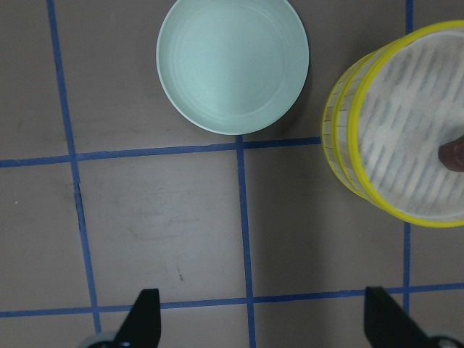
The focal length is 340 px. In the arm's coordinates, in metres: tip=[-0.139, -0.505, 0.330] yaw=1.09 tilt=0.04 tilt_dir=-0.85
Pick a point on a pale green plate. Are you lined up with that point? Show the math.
Pale green plate: at (233, 57)
Where the gripper would land: (245, 182)
Offset right in the image ≈ -0.016 m
Offset up in the image ≈ 0.174 m
Image right, in the arm's axes = (cos(yaw), sin(yaw)) = (cos(1.09), sin(1.09)) = (0.462, 0.887)
Image up, in the arm's axes = (-sin(yaw), cos(yaw)) = (-0.887, 0.462)
Move = offset right × image right + offset up × image up = -0.016 × (0.462, 0.887) + 0.174 × (-0.887, 0.462) = (-0.162, 0.066) m
Target = tip + move = (-0.139, -0.505) + (-0.162, 0.066) = (-0.301, -0.439) m
Length of the move = √((-0.162)² + 0.066²) = 0.175 m
Lined up (within 0.02 m)? 0.175 ≥ 0.02, so no
